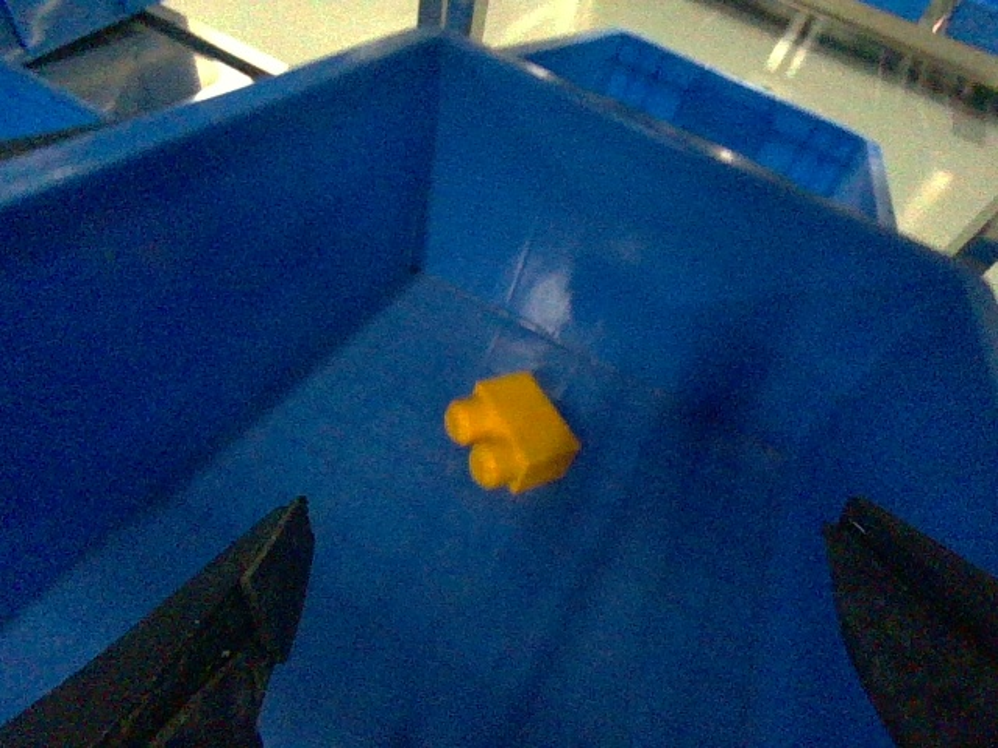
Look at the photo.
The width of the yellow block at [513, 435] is 5.8 centimetres.
